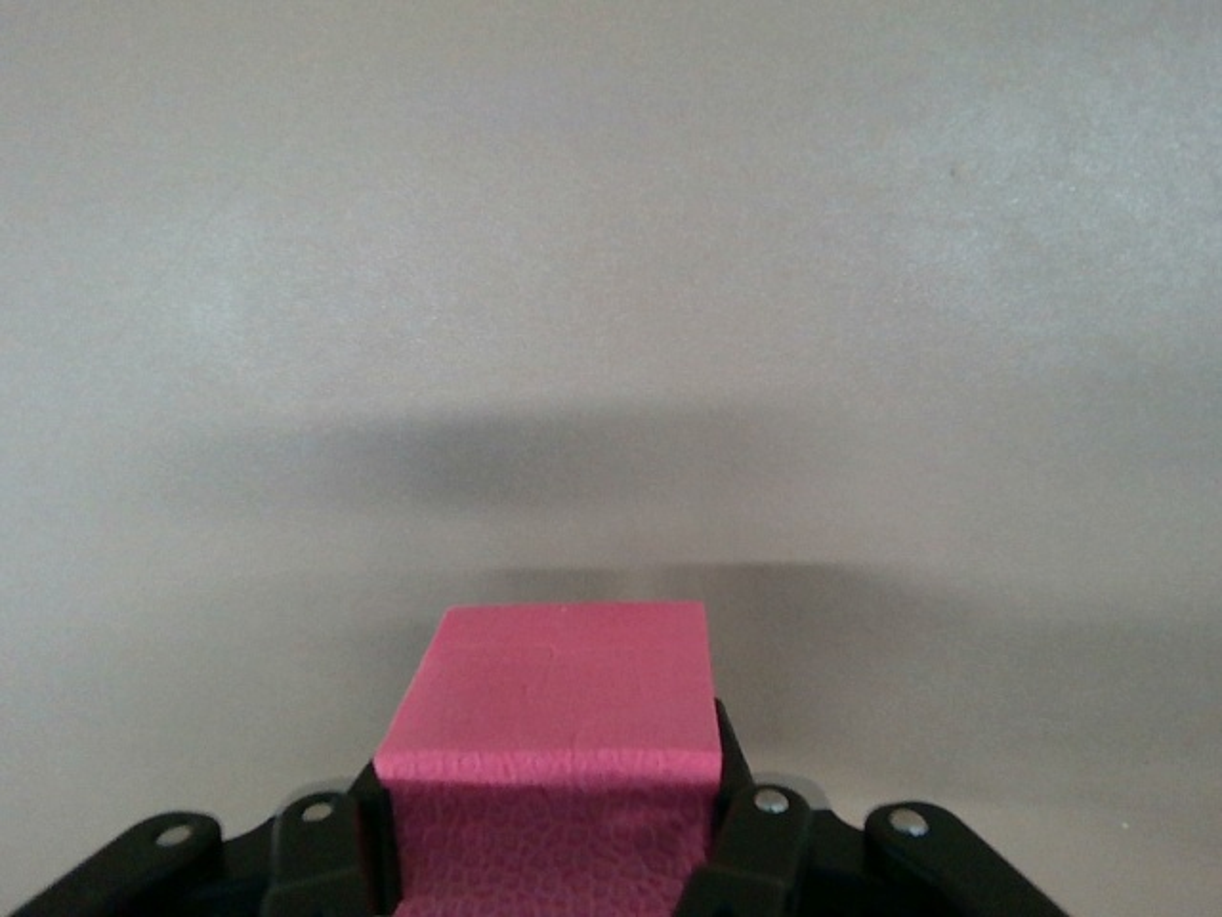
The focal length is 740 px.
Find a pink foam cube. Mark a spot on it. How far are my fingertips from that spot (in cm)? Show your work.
Where the fingertips would meet: pixel (567, 730), depth ≈ 16.4 cm
Pink foam cube: pixel (548, 755), depth ≈ 11.7 cm
Ahead = object depth - fingertip depth = 11.7 - 16.4 = -4.7 cm
Right of the fingertips ≈ 0.0 cm
Down from the fingertips ≈ -1.3 cm
Distance = √(ahead² + right² + down²) = √((-4.7)² + 0.0² + (-1.3)²) = 4.9 cm
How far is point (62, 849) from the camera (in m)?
0.319
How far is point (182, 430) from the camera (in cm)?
26.5
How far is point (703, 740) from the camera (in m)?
0.119
